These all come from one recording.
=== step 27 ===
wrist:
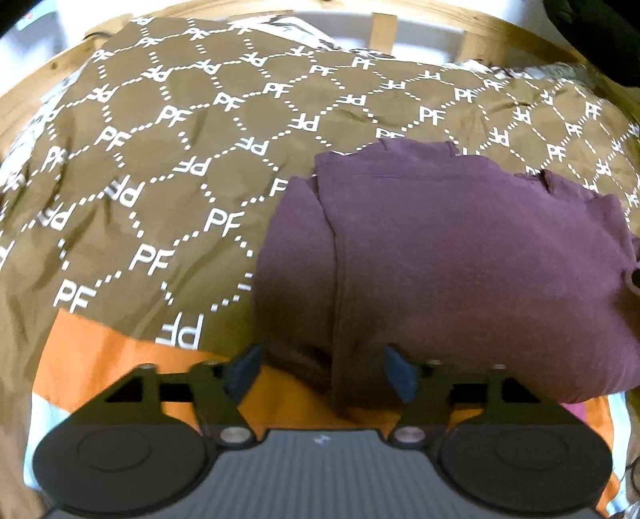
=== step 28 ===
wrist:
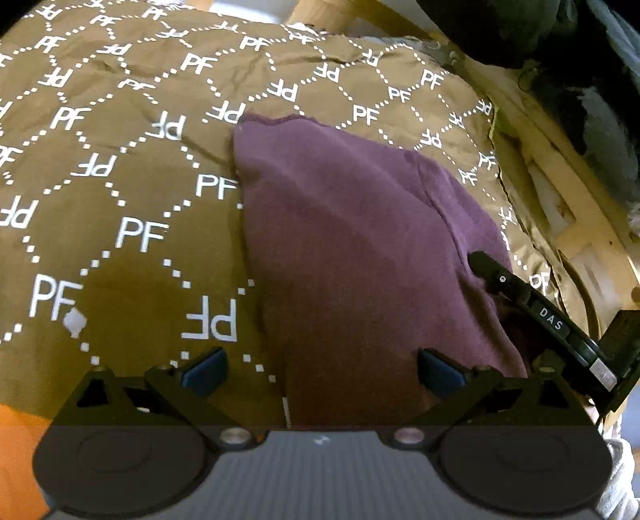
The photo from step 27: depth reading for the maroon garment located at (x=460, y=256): 22 cm
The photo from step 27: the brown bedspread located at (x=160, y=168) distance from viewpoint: 24 cm
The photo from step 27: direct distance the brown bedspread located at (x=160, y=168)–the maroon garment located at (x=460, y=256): 28 cm
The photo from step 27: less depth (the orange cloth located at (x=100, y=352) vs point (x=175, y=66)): The orange cloth located at (x=100, y=352)
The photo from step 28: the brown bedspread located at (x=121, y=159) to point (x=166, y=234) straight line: 8 cm
